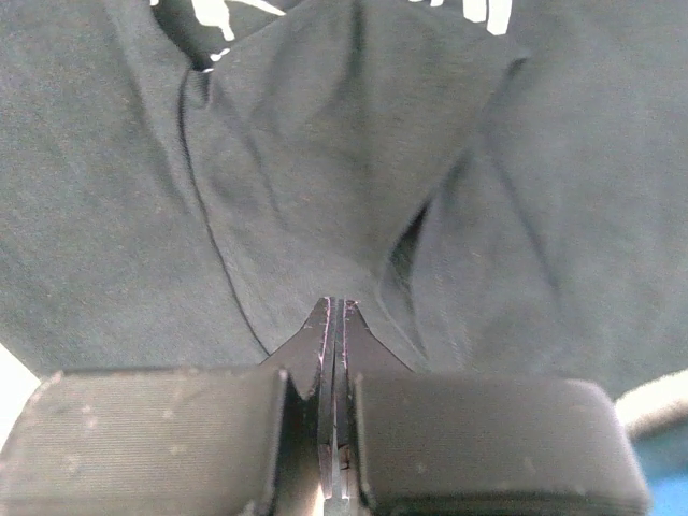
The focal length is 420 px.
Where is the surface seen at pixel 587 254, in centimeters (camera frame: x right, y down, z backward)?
(11.4, -0.2, -19.7)

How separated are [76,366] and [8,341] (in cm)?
2.9

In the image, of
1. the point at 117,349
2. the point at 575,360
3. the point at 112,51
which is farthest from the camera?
the point at 575,360

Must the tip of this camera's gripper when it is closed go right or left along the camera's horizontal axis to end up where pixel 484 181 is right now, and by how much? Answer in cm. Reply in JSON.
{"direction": "right", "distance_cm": 6.0}

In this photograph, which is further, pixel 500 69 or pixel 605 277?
pixel 605 277

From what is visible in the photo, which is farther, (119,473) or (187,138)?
(187,138)

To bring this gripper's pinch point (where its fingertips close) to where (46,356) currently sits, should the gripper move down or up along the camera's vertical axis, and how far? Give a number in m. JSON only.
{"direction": "down", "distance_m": 0.027}

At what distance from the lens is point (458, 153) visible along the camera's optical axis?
0.16 m

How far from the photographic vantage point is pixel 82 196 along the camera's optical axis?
6.15 inches

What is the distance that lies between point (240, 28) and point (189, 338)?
0.13 m

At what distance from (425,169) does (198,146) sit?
0.09m

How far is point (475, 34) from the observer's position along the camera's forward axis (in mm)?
145

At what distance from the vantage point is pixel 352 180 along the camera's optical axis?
0.17 metres

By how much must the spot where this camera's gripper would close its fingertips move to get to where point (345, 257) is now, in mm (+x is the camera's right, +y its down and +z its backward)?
(3, -18, -33)

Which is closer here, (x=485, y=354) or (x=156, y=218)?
(x=156, y=218)

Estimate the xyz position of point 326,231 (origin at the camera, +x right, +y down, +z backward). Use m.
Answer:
(-0.008, -0.011, -0.175)

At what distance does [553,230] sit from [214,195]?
14.7 centimetres

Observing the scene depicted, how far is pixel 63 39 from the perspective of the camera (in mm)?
132

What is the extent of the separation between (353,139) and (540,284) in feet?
0.38

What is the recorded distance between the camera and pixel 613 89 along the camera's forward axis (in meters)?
0.16

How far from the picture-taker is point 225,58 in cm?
14.0

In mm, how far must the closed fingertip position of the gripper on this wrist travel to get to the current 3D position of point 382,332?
59

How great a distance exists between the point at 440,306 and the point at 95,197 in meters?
0.15

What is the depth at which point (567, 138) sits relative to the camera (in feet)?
0.55

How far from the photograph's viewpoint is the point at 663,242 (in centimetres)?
19.9

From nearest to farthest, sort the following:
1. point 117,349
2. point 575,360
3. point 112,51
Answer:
point 112,51 < point 117,349 < point 575,360

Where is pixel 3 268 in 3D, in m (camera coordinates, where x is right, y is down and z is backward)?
(-0.136, 0.004, -0.166)
